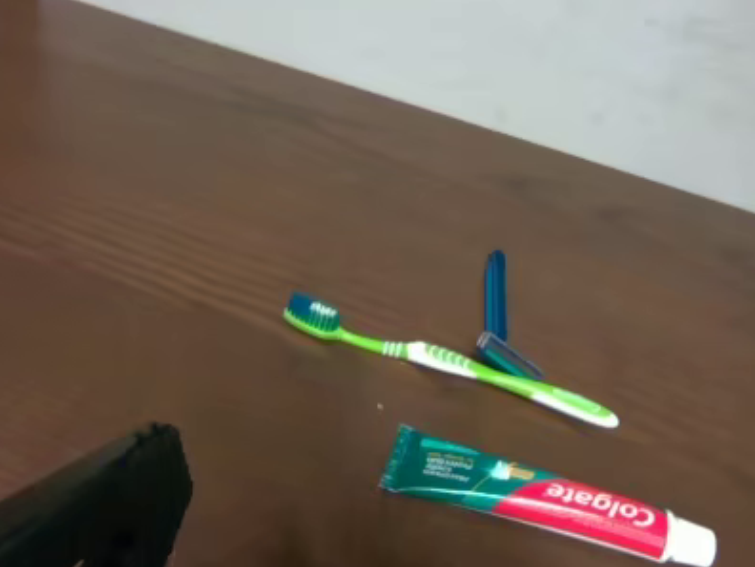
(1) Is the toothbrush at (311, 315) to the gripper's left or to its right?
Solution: left
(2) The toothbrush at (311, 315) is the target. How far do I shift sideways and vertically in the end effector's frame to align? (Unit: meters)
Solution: Move the gripper 0.081 m left and 0.112 m down.
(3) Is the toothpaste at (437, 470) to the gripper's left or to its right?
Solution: left
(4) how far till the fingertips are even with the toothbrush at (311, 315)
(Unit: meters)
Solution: The toothbrush at (311, 315): 0.205 m.
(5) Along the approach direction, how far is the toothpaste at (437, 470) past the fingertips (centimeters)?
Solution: Close to 12.5 cm.
